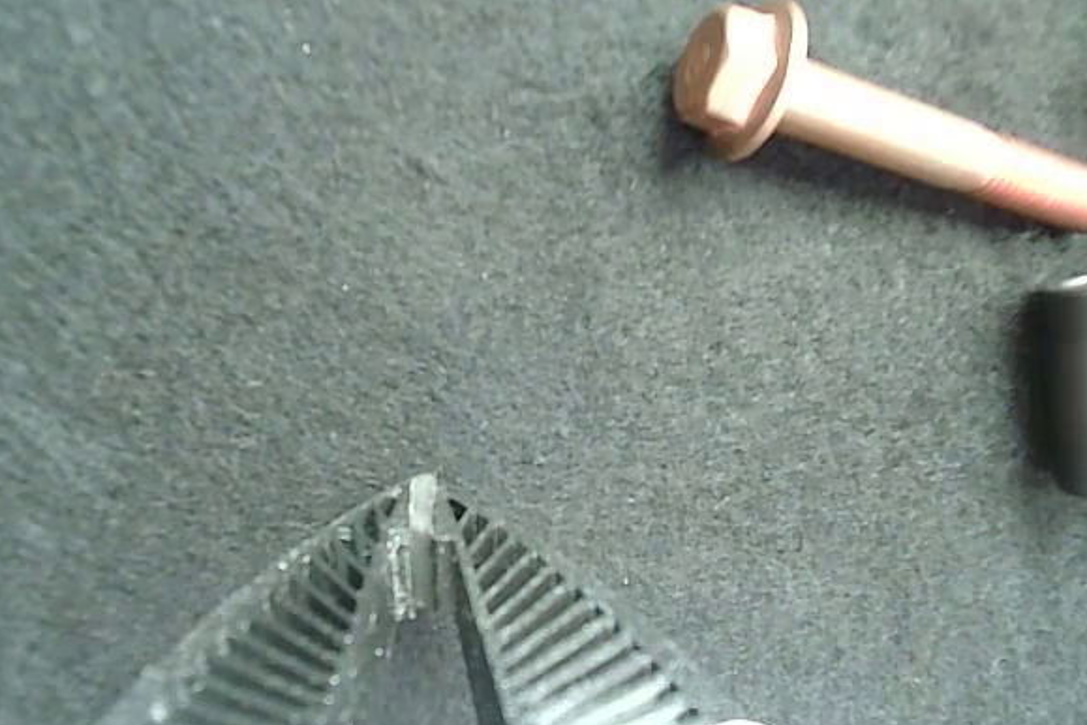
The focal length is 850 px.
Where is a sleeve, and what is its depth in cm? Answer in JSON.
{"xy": [1086, 385], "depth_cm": 15.8}
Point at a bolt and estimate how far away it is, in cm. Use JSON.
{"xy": [898, 111], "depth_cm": 14.1}
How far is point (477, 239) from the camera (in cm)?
14.4
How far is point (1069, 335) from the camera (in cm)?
16.0
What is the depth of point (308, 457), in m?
0.143
